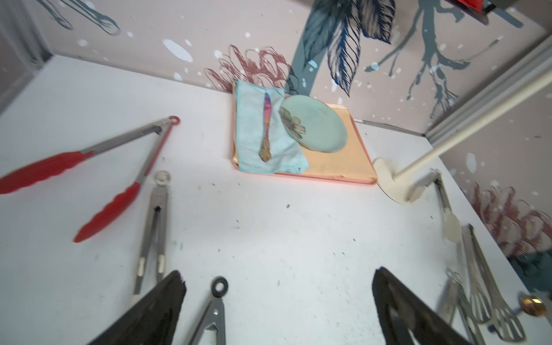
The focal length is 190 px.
To be level with the blue cloth at pixel (288,161), the gripper must still advance 0.30 meters.
Aligning the TCP with the blue cloth at pixel (288,161) requires a shift to the right.
